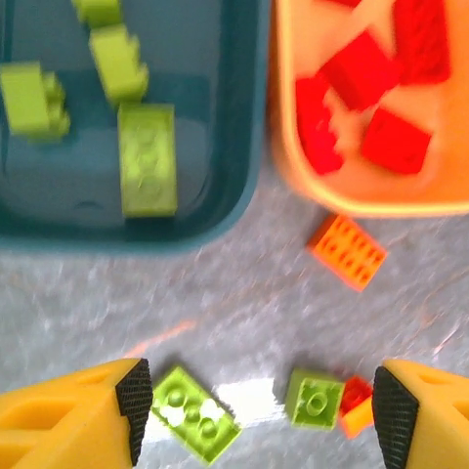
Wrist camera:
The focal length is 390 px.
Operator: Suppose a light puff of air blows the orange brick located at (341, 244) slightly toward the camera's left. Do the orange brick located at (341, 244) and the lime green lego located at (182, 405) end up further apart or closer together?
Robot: Closer together.
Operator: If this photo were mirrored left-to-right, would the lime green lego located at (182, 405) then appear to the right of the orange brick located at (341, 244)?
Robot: Yes.
